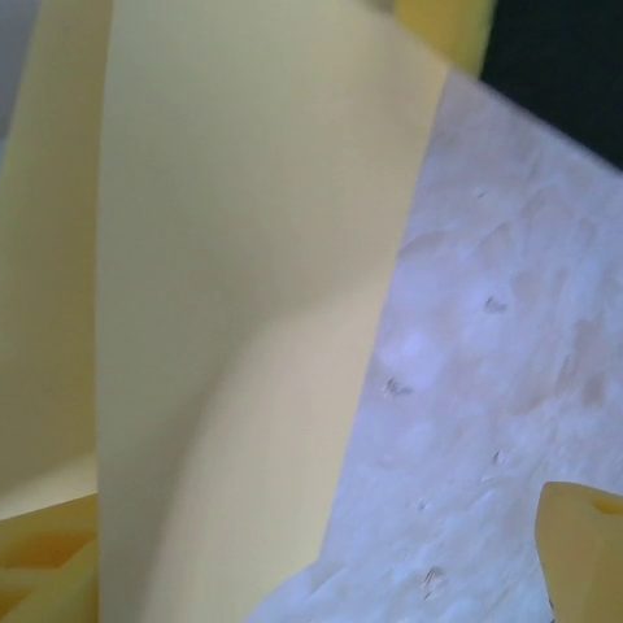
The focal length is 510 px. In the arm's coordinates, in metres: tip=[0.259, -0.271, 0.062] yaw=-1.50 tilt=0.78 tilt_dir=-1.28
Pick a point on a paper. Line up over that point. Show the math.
Paper: pixel (268, 123)
Going straight down, the gripper lands at: (238, 414)
Offset right in the image ≈ 0.013 m
Offset up in the image ≈ 0.068 m
Image right, in the arm's axes = (cos(yaw), sin(yaw)) = (cos(-1.50), sin(-1.50)) = (0.071, -0.997)
Image up, in the arm's axes = (-sin(yaw), cos(yaw)) = (0.997, 0.071)
Move = offset right * image right + offset up * image up = 0.013 * (0.071, -0.997) + 0.068 * (0.997, 0.071) = (0.069, -0.008) m
New position = tip + move = (0.259, -0.271) + (0.069, -0.008) = (0.328, -0.279) m
Length of the move = sqrt(0.069^2 + (-0.008)^2) = 0.069 m
Lined up to begin with (within 0.02 m)? 0.069 >= 0.02, so no
